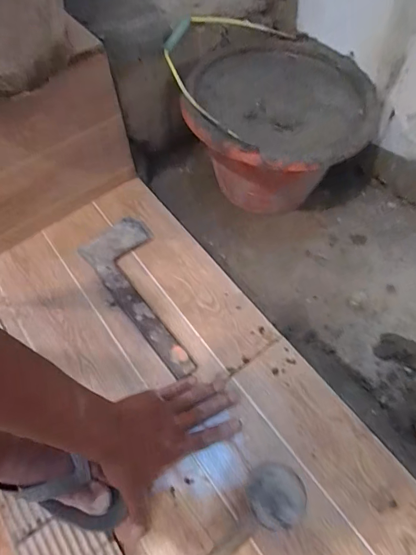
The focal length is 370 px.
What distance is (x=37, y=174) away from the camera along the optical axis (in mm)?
559

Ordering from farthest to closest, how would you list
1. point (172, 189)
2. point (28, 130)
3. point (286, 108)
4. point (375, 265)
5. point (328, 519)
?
point (172, 189), point (375, 265), point (286, 108), point (28, 130), point (328, 519)

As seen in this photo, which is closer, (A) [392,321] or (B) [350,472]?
(B) [350,472]

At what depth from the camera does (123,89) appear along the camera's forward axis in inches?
23.27

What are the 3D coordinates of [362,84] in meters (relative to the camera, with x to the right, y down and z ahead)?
(0.241, -0.300, 0.568)

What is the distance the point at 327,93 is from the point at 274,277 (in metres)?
0.31

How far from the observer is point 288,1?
0.65m

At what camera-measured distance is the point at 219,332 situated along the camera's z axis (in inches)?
21.62

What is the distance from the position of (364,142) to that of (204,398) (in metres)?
0.43

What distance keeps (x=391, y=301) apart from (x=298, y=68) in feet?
1.37

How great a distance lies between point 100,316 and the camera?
0.55 meters

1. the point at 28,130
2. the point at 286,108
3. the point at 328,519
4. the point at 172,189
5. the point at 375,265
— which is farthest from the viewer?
the point at 172,189

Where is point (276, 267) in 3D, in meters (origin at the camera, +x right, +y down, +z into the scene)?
(0.121, -0.017, 0.641)

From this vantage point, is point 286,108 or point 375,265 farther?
point 375,265

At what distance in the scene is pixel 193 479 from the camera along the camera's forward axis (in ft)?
1.49

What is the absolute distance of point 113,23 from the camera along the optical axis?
1.903 feet

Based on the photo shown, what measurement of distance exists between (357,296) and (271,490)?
0.36 m

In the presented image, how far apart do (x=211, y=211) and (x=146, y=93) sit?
8.99 inches

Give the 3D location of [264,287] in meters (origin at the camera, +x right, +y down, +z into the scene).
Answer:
(0.097, 0.017, 0.624)

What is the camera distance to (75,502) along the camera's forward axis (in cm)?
41.7

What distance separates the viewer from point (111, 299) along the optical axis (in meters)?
0.56

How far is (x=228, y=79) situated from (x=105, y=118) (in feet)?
0.70

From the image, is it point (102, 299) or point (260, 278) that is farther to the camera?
point (260, 278)
